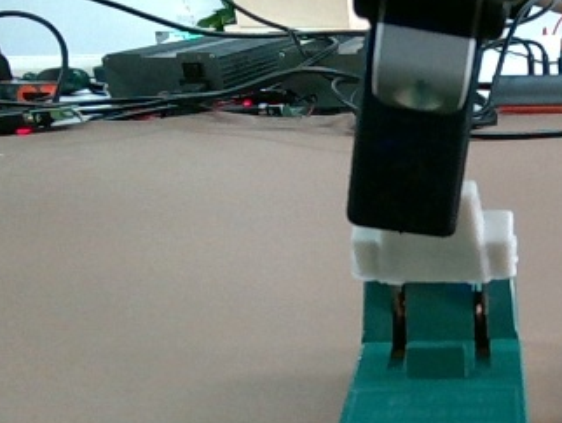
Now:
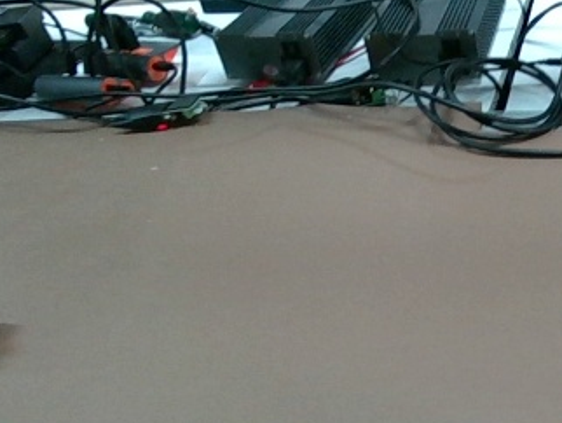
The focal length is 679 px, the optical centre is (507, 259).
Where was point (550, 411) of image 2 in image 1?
[521, 292]
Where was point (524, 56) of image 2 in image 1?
hidden
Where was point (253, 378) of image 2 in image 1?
[88, 286]
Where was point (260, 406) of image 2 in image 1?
[92, 308]
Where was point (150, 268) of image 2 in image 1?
out of view
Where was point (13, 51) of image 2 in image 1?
out of view
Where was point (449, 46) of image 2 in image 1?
hidden
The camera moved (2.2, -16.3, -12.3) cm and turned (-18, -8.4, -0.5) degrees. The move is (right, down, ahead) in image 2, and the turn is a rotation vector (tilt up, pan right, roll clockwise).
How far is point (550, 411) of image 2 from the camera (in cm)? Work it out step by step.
In image 1: (521, 292)
Lens distortion: small
With the camera's turn undone = (521, 292) rotated by (18, 8.4, 0.5) degrees = (625, 73)
Shift in y = 73 - 411 = -338 px
Pixels from centre = 73 - 259 = -186 px
Depth = (focal length * move down - pixels from centre * move ahead) / shift = (679 * (-16.3) - (-186) * (-12.3)) / (-338) = (-11067.7 - 2287.8) / (-338) = -13355.5 / (-338) = 39.5 cm
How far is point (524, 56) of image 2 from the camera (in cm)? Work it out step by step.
In image 1: hidden, so can't triangulate
Depth: about 76.0 cm
